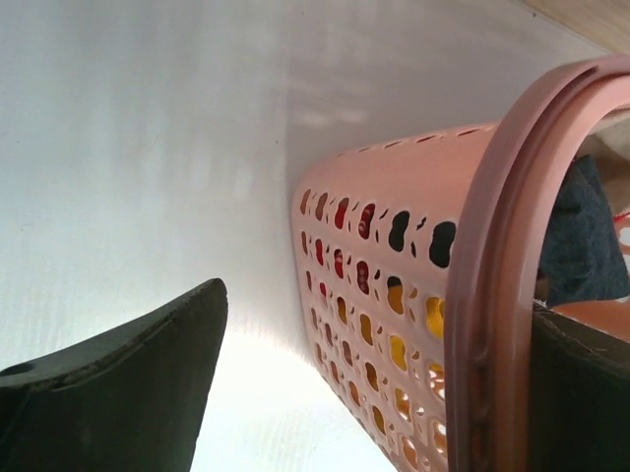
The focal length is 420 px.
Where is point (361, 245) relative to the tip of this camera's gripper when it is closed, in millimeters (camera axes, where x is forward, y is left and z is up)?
(5, -4, 15)

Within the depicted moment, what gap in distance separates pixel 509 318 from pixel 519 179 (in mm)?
31

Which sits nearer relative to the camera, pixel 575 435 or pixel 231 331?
pixel 575 435

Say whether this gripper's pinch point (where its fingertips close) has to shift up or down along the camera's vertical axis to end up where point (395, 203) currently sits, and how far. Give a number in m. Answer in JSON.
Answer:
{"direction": "up", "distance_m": 0.029}

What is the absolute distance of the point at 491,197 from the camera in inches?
3.50

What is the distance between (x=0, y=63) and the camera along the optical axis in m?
0.185

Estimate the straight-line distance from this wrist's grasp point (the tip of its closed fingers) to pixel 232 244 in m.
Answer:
0.110

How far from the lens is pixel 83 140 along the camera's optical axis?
7.92 inches

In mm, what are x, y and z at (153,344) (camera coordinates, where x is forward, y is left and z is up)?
(98, 36, -24)

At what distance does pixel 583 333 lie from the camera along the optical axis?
8.7 cm

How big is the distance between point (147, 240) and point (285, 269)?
0.257ft

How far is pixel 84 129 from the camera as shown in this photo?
20.1 centimetres

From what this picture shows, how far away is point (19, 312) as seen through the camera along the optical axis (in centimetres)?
20.2

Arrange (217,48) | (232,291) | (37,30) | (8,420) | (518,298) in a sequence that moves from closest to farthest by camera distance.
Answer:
(8,420) < (518,298) < (37,30) < (217,48) < (232,291)

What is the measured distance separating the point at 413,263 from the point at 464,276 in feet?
0.099

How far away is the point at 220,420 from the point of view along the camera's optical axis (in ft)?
0.838

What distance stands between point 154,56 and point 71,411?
18.2 centimetres

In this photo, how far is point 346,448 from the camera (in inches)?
11.94

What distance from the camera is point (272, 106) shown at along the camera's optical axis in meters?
0.238

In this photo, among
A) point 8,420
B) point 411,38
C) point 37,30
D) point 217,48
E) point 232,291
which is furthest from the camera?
point 411,38

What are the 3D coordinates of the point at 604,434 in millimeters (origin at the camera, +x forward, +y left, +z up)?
(68, -51, -35)

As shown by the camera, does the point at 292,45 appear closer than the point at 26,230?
No

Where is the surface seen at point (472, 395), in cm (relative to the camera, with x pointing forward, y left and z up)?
(9.2, -3.6, -3.6)

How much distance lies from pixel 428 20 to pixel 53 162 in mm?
234

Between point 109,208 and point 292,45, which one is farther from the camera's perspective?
point 292,45

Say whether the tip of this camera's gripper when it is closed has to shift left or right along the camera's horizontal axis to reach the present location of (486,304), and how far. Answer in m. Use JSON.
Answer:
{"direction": "right", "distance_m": 0.025}
